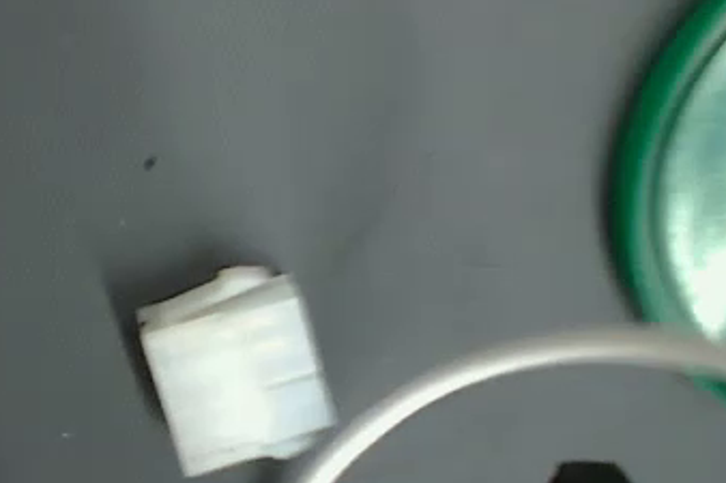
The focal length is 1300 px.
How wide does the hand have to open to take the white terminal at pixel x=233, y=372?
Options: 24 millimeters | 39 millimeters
24 millimeters
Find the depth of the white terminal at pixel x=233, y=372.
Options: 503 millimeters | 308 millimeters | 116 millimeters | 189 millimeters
189 millimeters
